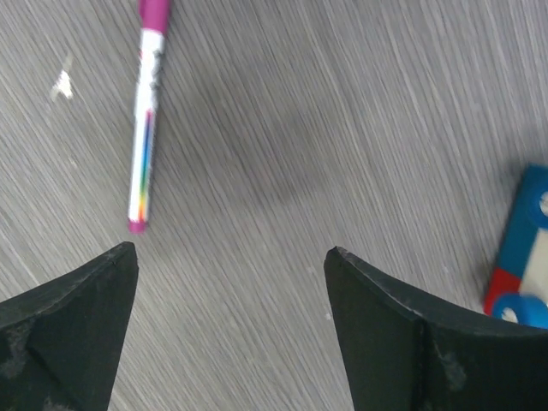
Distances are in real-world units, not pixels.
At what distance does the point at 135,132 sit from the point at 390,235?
15.6 cm

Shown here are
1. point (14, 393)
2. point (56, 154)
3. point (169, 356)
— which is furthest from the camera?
point (169, 356)

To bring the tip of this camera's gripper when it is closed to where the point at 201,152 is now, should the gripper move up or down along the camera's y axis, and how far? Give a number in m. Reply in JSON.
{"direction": "up", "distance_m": 0.048}

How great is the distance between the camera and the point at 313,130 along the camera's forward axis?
20.2 centimetres

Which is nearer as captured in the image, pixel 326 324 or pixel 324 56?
pixel 324 56

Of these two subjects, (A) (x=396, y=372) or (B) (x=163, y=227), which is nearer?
(A) (x=396, y=372)

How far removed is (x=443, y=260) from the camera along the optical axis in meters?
0.24

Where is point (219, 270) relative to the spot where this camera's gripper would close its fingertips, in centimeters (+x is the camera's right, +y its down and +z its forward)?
(-1.4, 1.8, 6.6)

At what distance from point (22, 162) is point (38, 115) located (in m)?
0.03

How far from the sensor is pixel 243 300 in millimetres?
222

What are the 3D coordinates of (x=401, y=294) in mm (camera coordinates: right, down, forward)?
(32, 23, 98)

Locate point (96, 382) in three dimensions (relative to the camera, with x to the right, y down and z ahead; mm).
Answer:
(-53, 53, 105)

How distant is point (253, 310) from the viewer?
224 mm

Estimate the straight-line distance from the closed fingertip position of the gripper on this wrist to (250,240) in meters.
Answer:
0.06

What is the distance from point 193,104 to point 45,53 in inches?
2.95

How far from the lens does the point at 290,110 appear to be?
0.645 feet

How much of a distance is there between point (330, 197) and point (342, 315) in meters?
0.09

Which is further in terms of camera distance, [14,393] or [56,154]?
[56,154]

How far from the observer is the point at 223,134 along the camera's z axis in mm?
194

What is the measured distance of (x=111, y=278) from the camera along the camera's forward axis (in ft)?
0.39

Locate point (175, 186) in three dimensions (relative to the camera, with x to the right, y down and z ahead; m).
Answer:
(-0.054, -0.010, 0.196)

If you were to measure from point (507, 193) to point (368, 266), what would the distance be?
0.512ft

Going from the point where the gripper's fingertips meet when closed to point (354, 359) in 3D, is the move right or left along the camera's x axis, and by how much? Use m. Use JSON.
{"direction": "right", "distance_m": 0.043}

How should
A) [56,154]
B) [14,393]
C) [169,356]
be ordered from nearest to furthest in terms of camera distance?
[14,393], [56,154], [169,356]

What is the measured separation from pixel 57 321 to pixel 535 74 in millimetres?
253

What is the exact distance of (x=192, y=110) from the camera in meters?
0.19

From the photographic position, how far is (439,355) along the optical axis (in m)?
0.07
